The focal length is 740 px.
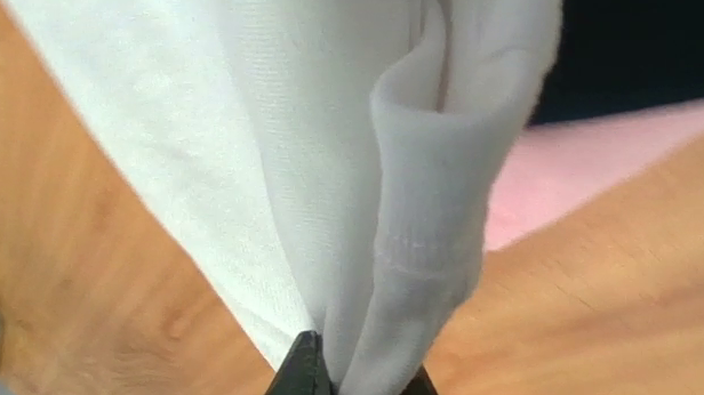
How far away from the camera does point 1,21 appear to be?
0.390m

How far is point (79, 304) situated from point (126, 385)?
0.101m

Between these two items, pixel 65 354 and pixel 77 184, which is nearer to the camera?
pixel 77 184

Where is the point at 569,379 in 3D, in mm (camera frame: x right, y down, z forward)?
(88, 74, 290)

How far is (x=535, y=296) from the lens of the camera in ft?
0.903

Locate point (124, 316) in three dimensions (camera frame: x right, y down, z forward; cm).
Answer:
(-16.9, 8.9, 54.4)

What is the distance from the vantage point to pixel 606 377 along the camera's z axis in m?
0.278

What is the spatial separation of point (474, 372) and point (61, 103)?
0.259 m

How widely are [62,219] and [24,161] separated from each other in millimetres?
46

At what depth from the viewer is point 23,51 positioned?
39.6 centimetres

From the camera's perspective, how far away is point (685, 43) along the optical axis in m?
0.176

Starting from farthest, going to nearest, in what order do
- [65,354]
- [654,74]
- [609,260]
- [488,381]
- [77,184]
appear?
[65,354] > [77,184] > [488,381] > [609,260] > [654,74]

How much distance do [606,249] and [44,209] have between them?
39.6cm

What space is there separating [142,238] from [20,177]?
117 mm

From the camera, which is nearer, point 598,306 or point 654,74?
point 654,74

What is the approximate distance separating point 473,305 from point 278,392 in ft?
0.668

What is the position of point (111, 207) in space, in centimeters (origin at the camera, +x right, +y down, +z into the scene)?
(-14.3, 0.6, 44.2)

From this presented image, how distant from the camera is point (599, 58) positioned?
184 mm

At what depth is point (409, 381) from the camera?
0.115 m

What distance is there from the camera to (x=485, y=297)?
0.962ft

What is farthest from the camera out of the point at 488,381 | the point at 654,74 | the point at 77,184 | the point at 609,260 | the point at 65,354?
the point at 65,354

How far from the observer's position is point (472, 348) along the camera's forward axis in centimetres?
31.8
